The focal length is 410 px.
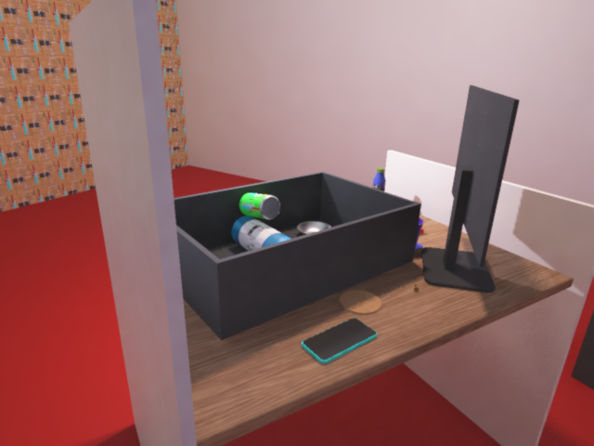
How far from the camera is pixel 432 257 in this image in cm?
115.1

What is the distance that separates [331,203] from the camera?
4.453 ft

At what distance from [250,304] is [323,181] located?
651 millimetres

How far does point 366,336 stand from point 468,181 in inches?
18.38

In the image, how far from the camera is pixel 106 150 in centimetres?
75.9

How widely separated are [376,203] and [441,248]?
236mm

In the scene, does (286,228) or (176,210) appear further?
(286,228)

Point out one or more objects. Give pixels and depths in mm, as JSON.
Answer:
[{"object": "coaster", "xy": [360, 302], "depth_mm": 939}, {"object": "monitor", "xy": [474, 192], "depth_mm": 946}, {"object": "bowl", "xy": [311, 227], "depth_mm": 1320}, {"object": "can", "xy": [260, 205], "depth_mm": 1087}]

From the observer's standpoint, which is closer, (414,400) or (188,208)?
(188,208)

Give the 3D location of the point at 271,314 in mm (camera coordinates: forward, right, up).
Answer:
(867, -54, -194)

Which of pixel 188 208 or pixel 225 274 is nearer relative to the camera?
pixel 225 274

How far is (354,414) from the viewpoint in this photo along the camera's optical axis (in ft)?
5.130

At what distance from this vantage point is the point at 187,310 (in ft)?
2.951

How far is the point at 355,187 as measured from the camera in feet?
4.113

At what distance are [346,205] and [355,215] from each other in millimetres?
47

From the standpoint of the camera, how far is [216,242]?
1.191 metres

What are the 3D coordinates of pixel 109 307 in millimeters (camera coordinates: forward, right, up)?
(2198, -1013, -453)

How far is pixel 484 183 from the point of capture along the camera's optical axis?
855 millimetres
